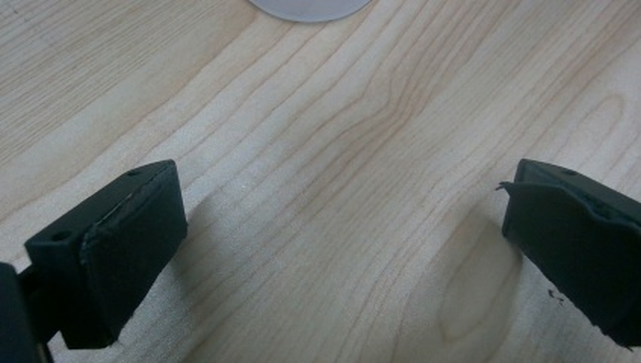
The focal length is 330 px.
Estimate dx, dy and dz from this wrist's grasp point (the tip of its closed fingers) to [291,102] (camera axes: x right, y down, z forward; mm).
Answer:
(-20, -30, 2)

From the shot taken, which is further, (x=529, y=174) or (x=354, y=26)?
(x=354, y=26)

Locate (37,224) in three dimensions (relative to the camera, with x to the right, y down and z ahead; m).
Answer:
(-0.086, 0.013, 0.099)

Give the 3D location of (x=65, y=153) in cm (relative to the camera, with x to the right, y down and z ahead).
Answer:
(-8.4, -0.9, 10.7)

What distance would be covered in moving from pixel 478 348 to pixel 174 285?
85 millimetres

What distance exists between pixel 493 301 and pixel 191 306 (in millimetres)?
84

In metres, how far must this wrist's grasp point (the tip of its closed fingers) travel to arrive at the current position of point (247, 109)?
0.04

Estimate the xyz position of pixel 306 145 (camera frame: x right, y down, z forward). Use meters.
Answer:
(-0.005, -0.012, 0.108)

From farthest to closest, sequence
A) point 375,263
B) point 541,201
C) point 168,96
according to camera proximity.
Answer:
point 168,96, point 375,263, point 541,201

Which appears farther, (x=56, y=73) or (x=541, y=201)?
(x=56, y=73)

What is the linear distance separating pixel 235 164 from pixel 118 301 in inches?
2.09

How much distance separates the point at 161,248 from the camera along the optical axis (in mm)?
77

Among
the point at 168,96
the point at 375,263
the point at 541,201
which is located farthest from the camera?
the point at 168,96

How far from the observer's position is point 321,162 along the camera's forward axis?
106 millimetres

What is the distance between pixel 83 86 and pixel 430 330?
0.14 metres

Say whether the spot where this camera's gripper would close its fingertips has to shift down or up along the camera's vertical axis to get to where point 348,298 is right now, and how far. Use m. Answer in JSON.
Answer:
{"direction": "down", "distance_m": 0.030}

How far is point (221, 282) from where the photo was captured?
0.09 metres

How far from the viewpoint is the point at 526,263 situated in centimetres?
9.5

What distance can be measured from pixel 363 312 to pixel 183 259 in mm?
53

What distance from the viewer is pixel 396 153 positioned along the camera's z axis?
10.7 cm

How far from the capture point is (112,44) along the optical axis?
124mm

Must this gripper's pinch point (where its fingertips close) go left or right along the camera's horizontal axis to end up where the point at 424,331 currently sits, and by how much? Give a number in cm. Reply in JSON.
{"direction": "right", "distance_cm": 1.8}

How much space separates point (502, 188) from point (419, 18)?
73 millimetres

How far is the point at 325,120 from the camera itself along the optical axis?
11.1cm

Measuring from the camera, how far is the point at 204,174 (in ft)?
0.34

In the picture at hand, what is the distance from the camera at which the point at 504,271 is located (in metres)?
0.09

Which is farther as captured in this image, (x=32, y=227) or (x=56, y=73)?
(x=56, y=73)
